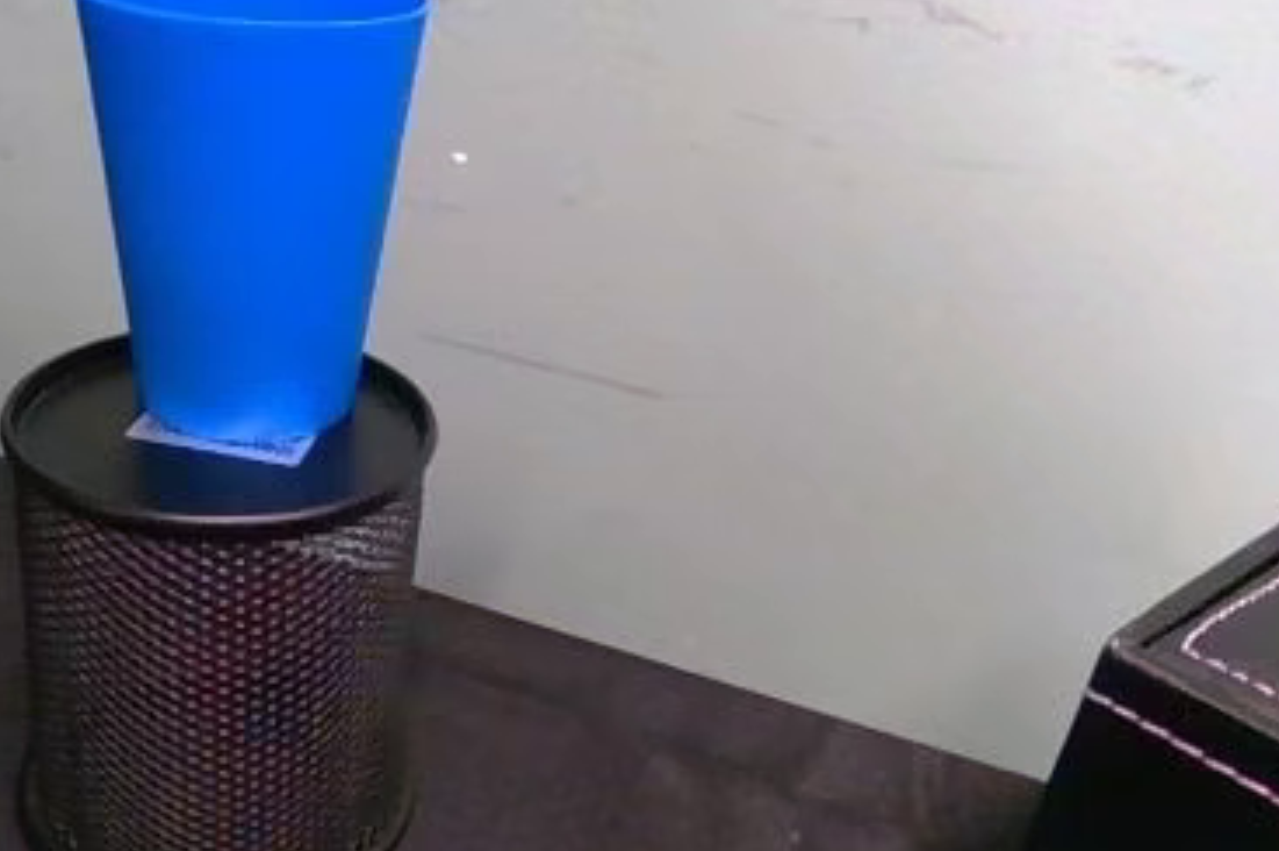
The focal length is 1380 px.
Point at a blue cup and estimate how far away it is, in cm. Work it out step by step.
Position in the image: (249, 74)
Edges: (109, 197), (388, 197)
Size in the image = 388 − 109 = 279 px
Actual size ≈ 4.9 cm
Distance = focal length × actual size ÷ size in the image = 1380 × 4.9 ÷ 279 = 24.2 cm
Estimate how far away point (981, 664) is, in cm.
61.9
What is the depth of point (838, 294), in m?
0.57
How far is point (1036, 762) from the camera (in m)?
0.63
